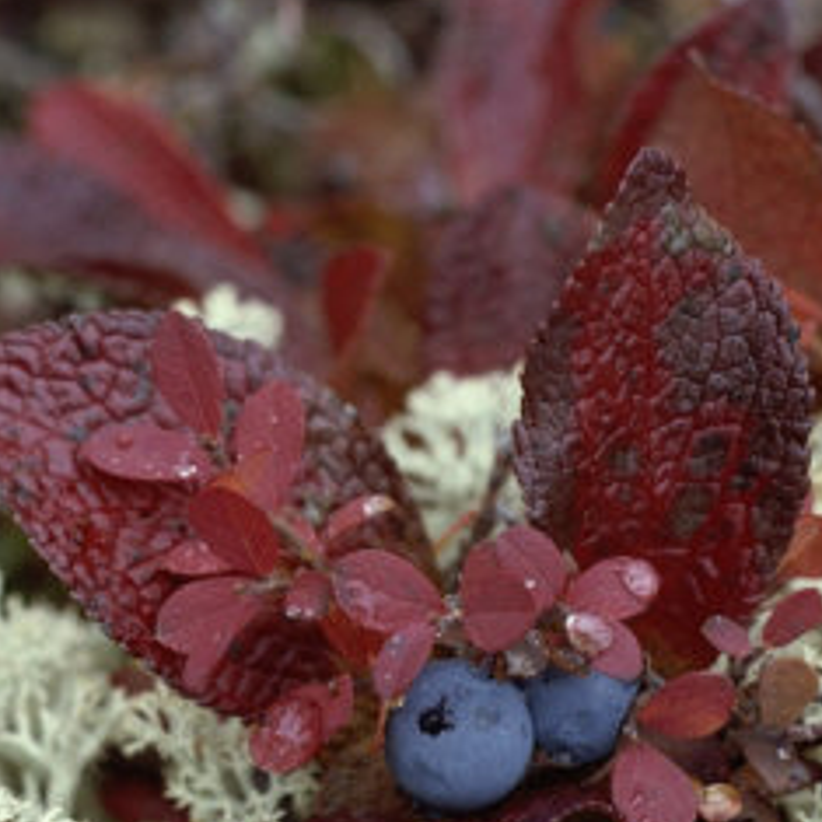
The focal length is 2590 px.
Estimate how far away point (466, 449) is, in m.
0.196
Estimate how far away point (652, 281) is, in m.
0.158
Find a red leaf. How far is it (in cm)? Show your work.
Pixel: (669, 411)
Edges: (648, 152), (690, 662)
Size in pixels = sqrt((690 - 648)^2 + (662 - 152)^2) = 512 px
Actual size: about 3.2 cm
Distance from the camera = focal length * actual size / size in pixels = 2590 * 3.2 / 512 = 16.2 cm
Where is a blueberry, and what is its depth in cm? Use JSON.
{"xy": [459, 739], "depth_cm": 15.5}
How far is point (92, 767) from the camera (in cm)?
19.0
